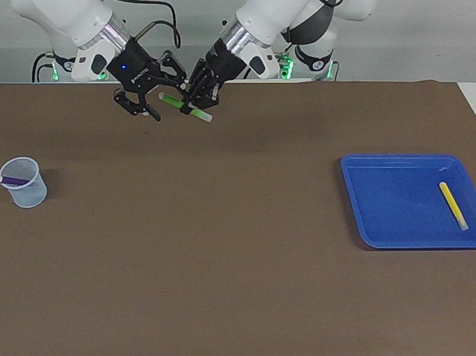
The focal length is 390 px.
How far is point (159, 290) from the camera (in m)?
0.867
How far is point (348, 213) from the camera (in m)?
0.980
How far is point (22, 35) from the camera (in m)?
1.818
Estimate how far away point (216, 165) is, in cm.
106.7
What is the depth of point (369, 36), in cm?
190.8
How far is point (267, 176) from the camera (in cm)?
104.8
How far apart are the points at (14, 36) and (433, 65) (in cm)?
210.8
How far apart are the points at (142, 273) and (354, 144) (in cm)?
67.4
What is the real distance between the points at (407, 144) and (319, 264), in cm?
46.6
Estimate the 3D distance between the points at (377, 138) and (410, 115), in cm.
15.5
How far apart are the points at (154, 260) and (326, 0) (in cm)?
65.7
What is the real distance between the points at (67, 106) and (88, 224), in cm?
40.1
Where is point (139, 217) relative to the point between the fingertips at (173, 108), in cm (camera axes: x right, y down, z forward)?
-9.5, 24.8, 16.5
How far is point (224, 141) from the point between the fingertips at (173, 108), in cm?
33.5
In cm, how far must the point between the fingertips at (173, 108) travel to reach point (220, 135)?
34.2
